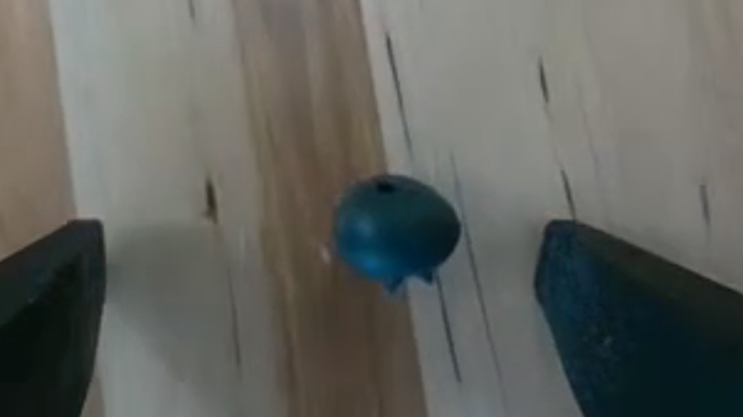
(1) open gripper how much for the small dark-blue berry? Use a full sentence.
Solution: From the image, the width of the small dark-blue berry is estimated at 1.6 centimetres.
